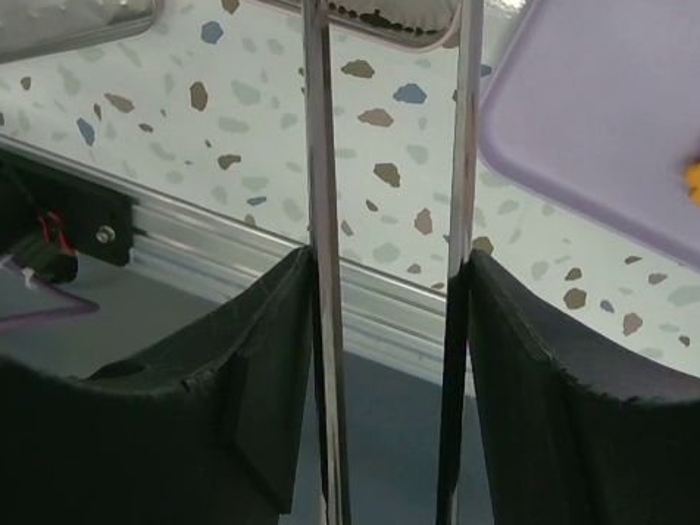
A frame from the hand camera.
Is the lilac tray @ (688, 22) less or more of a hazard to an arm working on the right side of the view than to one on the left? -> more
Would someone who claims the lilac tray @ (688, 22) lies left of the image centre be mistaken? -> yes
